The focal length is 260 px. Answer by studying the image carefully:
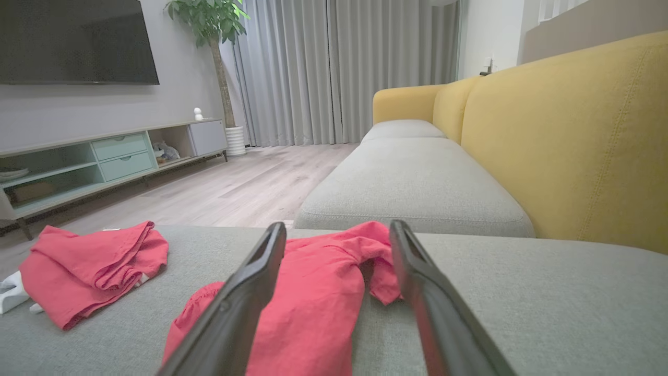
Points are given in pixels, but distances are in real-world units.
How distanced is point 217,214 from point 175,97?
1.970m

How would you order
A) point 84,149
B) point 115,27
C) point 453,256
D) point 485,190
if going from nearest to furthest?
1. point 453,256
2. point 485,190
3. point 84,149
4. point 115,27

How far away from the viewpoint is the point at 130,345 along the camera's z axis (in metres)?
0.243

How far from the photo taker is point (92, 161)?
1729 millimetres

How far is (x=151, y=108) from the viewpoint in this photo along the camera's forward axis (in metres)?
2.461

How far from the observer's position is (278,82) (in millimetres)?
3652

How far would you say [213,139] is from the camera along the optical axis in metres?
2.815

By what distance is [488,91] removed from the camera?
1.057 metres

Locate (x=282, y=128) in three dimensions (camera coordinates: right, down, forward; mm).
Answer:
(-791, -1222, 3885)

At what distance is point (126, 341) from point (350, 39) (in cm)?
381.1

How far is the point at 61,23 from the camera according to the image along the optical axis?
1617 millimetres

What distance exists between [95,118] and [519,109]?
279.3 centimetres

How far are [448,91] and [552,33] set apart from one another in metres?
0.788

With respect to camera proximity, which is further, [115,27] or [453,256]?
[115,27]

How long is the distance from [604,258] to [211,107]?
12.276 ft

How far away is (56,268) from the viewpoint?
0.322m

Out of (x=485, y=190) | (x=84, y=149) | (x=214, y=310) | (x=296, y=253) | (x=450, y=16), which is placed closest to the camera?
(x=214, y=310)

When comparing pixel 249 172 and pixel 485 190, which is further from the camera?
pixel 249 172

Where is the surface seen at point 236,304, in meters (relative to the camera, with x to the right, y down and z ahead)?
(-0.027, 0.027, 0.071)

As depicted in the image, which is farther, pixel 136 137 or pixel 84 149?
pixel 136 137

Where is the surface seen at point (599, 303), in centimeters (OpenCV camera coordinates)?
(27.5, 9.8, 25.3)

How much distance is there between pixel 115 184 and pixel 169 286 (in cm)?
209.5

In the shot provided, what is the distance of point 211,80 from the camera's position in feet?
10.602
